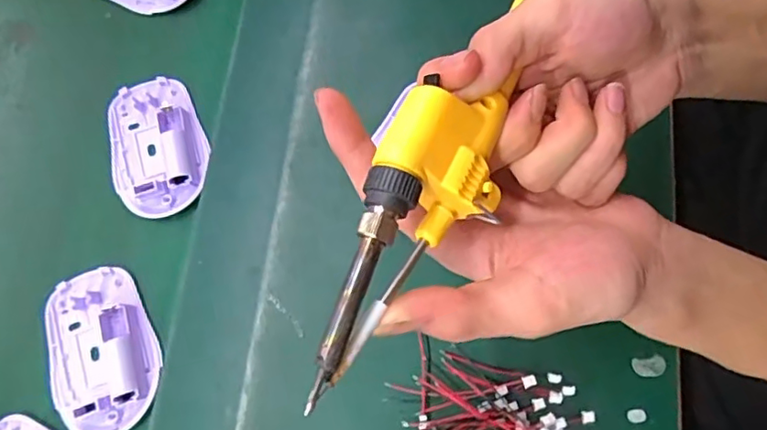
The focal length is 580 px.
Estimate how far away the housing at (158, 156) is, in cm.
38.6
